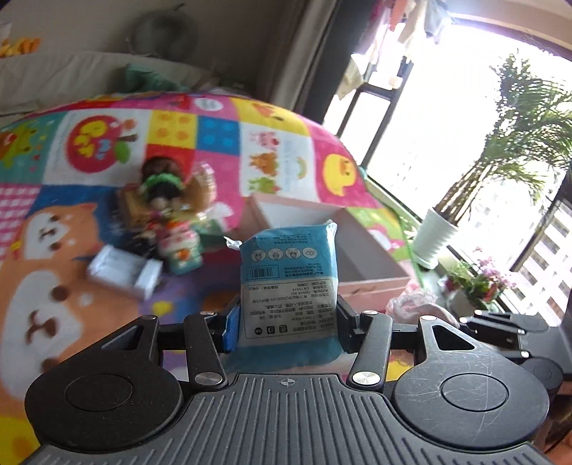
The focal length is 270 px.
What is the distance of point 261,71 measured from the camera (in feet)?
3.32

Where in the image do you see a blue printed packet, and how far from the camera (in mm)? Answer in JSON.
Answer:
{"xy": [289, 271], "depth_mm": 126}

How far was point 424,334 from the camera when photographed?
0.254 feet

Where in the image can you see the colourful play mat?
(53, 286)

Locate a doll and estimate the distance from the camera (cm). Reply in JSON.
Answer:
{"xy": [167, 200], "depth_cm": 34.9}

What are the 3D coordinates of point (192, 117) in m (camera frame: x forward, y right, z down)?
(0.502, -0.200, -0.252)

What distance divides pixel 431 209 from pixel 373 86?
195.2 centimetres

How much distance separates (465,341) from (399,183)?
2.84 meters

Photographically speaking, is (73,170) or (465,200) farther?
(465,200)

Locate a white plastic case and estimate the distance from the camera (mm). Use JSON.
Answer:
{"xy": [125, 271], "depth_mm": 255}

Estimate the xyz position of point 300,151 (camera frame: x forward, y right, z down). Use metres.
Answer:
(0.631, 0.032, -0.208)

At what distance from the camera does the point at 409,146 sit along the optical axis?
2469mm

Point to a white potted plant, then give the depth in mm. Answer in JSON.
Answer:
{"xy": [433, 239], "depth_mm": 1739}

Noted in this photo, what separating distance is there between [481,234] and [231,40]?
2.22m

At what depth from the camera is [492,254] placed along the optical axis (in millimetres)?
1360

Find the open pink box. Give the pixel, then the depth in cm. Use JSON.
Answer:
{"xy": [371, 286], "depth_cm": 31.0}

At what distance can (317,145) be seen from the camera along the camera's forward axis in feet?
2.18

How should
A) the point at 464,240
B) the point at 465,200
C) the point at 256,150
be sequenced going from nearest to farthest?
the point at 256,150
the point at 465,200
the point at 464,240

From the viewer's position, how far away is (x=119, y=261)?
0.26m

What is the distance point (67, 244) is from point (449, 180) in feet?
8.44

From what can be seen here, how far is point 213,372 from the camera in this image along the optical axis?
6.4cm

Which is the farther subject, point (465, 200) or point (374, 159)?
point (374, 159)

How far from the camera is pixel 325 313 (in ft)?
0.40
